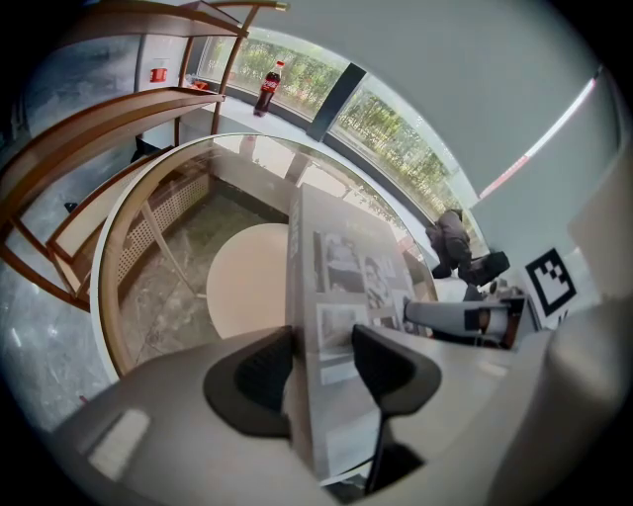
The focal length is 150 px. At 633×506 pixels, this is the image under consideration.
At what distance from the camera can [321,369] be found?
0.084 meters

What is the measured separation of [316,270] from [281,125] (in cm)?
71.3

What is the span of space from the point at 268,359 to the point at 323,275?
67 mm

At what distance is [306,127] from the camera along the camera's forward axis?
58.2cm

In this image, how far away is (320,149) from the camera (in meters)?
0.568

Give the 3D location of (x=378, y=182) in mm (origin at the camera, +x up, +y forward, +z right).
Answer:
(382, 726, 302)

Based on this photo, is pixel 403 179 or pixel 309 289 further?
pixel 403 179

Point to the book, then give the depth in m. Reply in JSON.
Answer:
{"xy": [342, 288], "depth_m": 0.114}

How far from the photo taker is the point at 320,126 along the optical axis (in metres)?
0.536

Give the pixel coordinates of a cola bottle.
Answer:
(268,88)

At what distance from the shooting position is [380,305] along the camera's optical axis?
0.403 ft

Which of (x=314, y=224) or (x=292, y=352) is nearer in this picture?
(x=292, y=352)

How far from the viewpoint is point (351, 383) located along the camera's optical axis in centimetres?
8.6

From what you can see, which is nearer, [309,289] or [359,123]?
[309,289]

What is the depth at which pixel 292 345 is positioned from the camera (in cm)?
9.4

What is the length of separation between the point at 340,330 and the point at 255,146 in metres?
0.354

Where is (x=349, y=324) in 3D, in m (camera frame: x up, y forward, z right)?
(-0.054, 0.104, 0.021)

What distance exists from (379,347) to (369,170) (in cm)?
81.5

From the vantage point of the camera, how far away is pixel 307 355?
0.085 m
